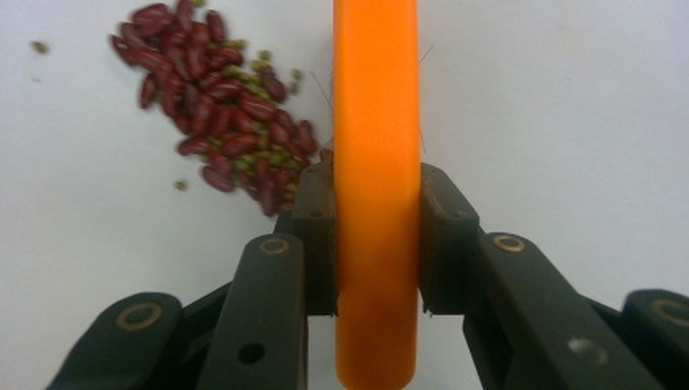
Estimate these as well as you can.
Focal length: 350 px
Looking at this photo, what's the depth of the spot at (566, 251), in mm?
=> It's about 161 mm away.
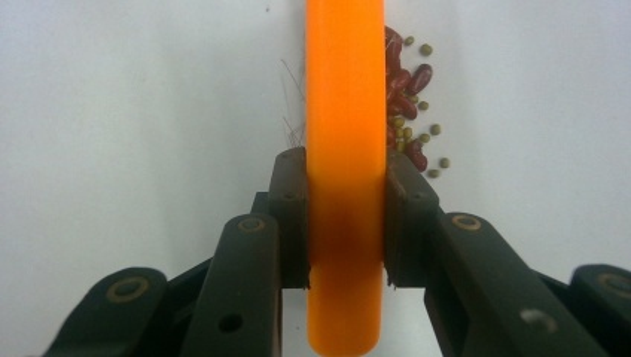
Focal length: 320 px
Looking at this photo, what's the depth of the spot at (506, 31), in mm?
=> It's about 145 mm away.
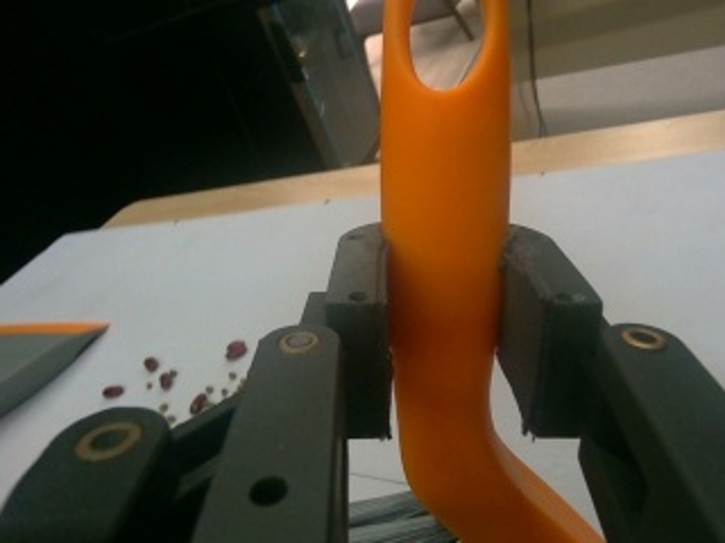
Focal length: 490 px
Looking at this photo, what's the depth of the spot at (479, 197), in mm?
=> It's about 80 mm away.
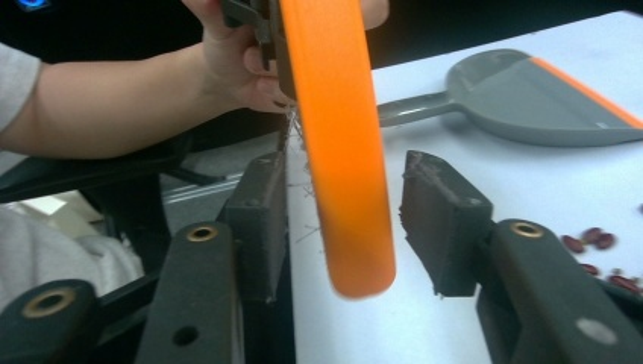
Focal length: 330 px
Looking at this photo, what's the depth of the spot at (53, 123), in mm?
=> It's about 338 mm away.
